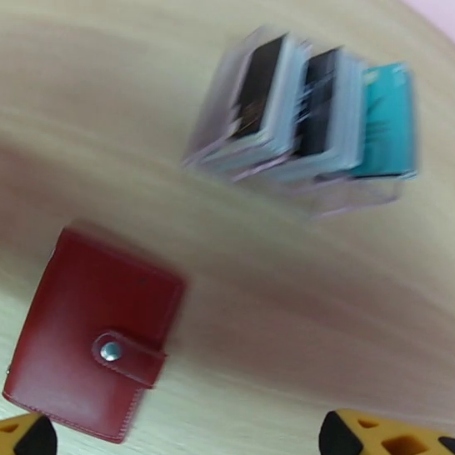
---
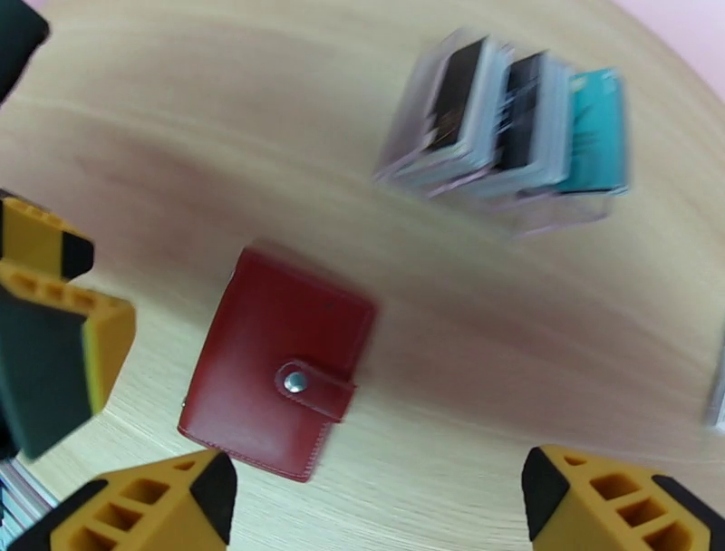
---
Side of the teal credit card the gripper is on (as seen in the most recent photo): left
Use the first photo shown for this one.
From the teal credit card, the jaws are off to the left as seen in the photo.
